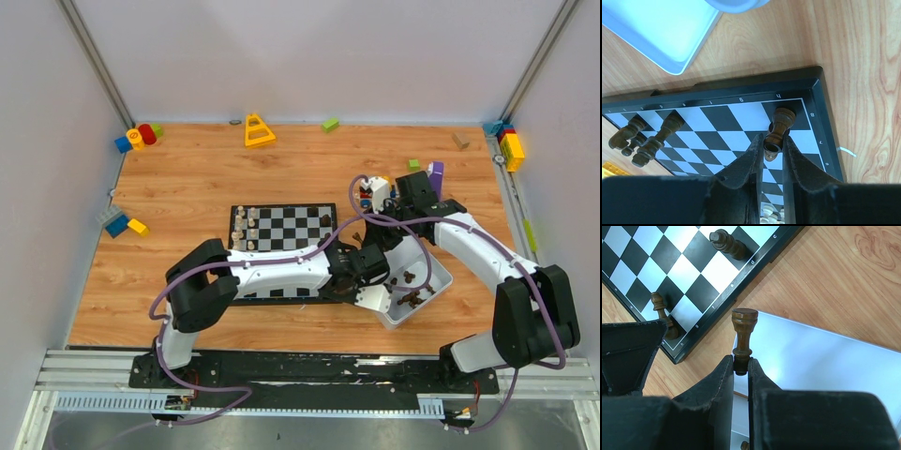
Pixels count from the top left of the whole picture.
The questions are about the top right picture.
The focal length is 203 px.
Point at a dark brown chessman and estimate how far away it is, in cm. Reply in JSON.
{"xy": [778, 128], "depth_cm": 14.3}
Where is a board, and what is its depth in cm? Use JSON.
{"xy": [817, 88], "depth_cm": 13.1}
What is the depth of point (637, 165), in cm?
17.2
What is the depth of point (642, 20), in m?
0.148
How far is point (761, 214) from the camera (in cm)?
32.9
